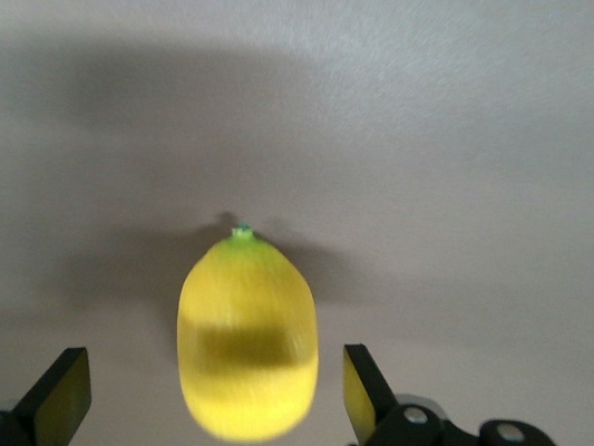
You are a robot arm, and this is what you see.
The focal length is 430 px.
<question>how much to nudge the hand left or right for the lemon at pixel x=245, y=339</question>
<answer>For the lemon at pixel x=245, y=339: 0.011 meters to the right.</answer>
